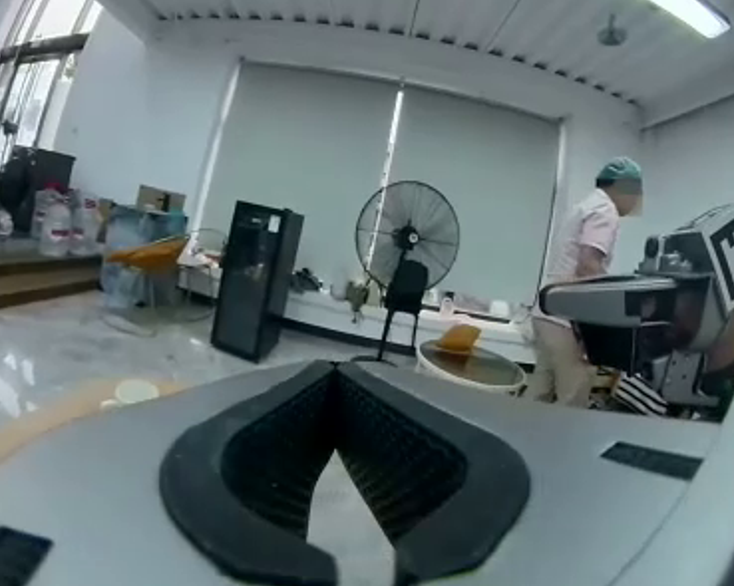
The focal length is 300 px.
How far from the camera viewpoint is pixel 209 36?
2229 mm

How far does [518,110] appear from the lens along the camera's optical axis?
2692 millimetres

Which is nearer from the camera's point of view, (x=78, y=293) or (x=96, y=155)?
(x=78, y=293)

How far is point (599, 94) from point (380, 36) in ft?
8.341

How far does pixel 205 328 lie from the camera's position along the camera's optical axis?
2.435 meters

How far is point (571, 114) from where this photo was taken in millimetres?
2487

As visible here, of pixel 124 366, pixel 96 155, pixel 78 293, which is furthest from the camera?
pixel 96 155

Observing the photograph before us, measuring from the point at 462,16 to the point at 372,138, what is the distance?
1452 mm

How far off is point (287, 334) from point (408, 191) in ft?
5.591

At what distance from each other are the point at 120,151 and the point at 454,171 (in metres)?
3.893

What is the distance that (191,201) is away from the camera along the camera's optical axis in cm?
272.8

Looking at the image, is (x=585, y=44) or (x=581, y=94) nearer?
(x=585, y=44)

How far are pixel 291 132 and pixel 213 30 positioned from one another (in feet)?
5.192

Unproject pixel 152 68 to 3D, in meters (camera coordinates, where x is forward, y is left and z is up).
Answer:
(2.343, 2.592, 2.528)

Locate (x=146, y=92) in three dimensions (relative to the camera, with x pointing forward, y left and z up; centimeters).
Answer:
(242.2, 263.4, 221.8)

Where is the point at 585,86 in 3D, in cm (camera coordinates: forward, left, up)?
(237.2, -248.8, 204.3)

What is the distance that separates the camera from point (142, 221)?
7.097ft

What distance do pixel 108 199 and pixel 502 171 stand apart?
14.881 feet

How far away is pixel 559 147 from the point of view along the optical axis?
2.775 m

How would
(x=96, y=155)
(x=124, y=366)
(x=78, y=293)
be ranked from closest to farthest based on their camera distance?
(x=124, y=366)
(x=78, y=293)
(x=96, y=155)

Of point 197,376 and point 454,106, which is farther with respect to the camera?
point 454,106

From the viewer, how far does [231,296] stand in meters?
2.061

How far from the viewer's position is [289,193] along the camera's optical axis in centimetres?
288.1
